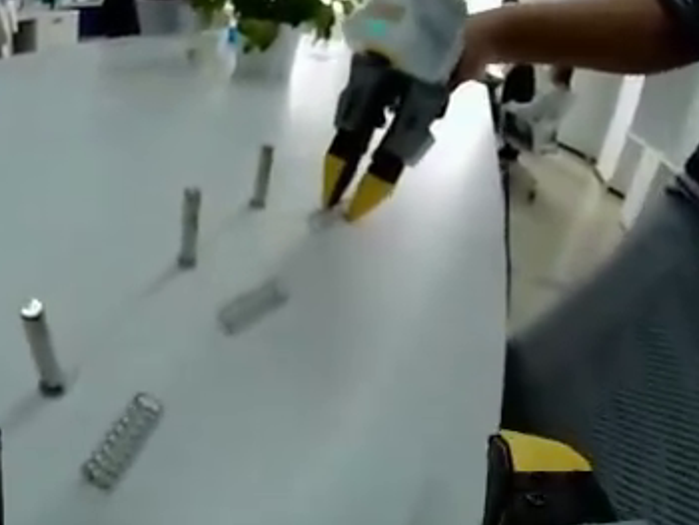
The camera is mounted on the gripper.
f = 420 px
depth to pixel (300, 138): 54.7 cm
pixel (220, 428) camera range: 19.0 cm
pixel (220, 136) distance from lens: 49.4 cm
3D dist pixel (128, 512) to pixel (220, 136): 45.0 cm
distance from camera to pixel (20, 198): 28.7 cm
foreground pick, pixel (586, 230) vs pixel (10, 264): pixel (10, 264)
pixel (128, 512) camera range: 13.9 cm
